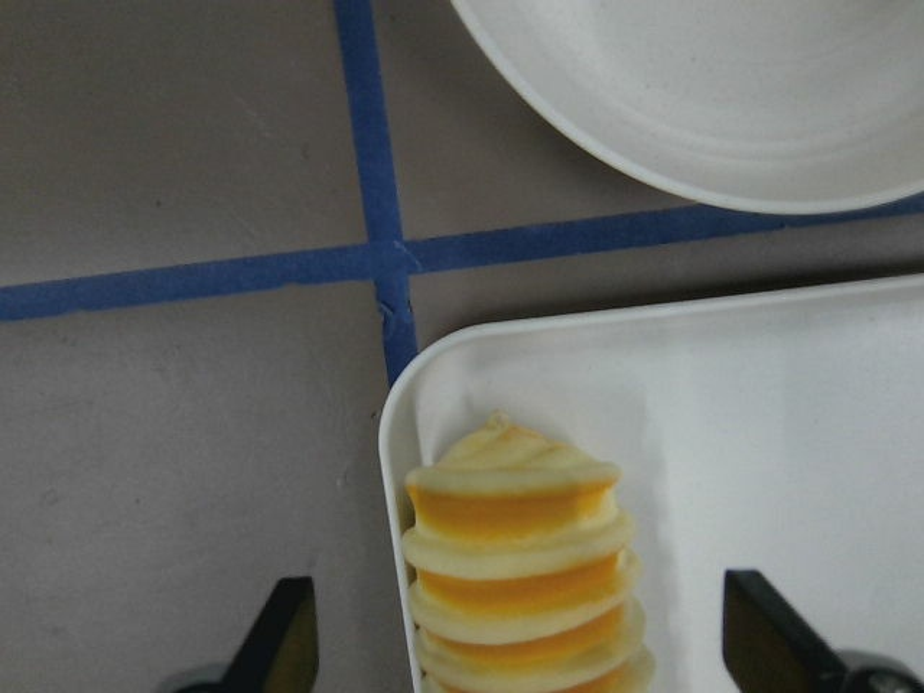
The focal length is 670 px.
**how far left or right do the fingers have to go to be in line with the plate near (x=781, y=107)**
Right: 7.5 cm.

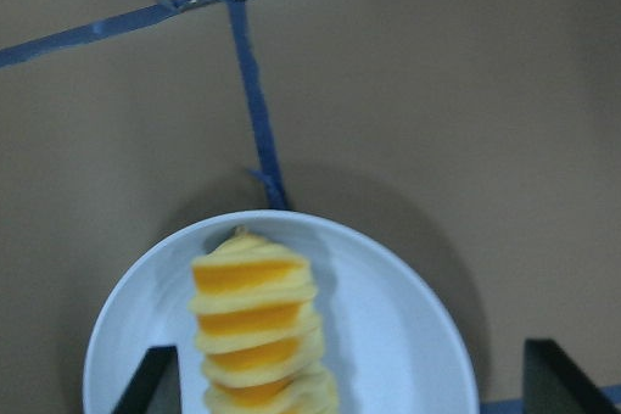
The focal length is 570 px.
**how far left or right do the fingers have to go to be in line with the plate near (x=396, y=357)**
Right: 3.4 cm.

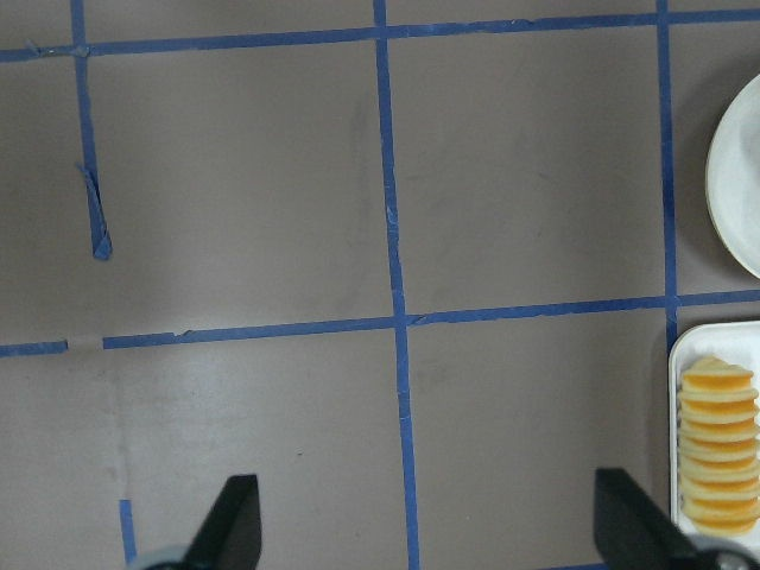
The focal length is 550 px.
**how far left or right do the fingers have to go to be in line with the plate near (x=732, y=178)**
Right: 28.6 cm.

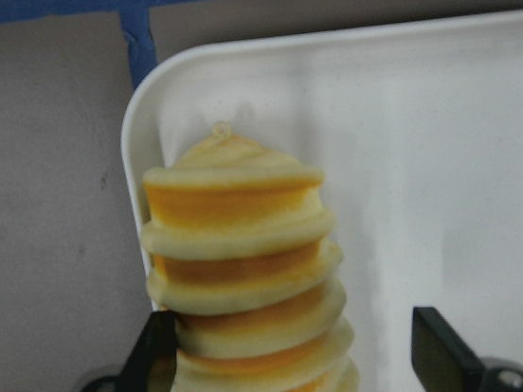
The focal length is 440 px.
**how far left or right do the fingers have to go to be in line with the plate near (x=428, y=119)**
Right: 4.9 cm.

